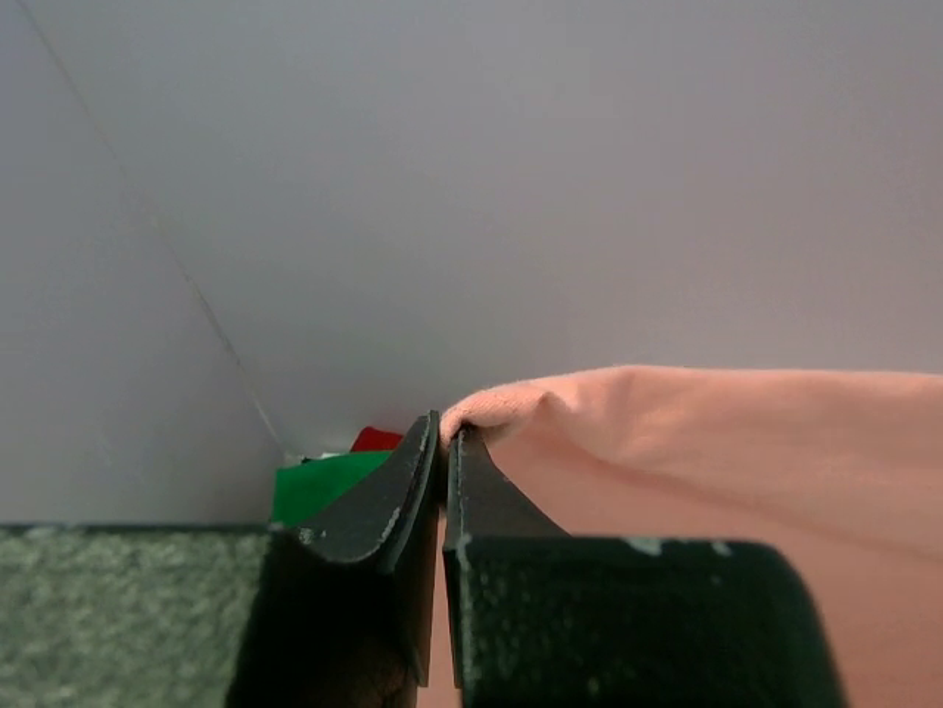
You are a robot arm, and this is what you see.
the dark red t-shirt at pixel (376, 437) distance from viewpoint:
58.0 centimetres.
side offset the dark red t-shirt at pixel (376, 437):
9.0 centimetres left.
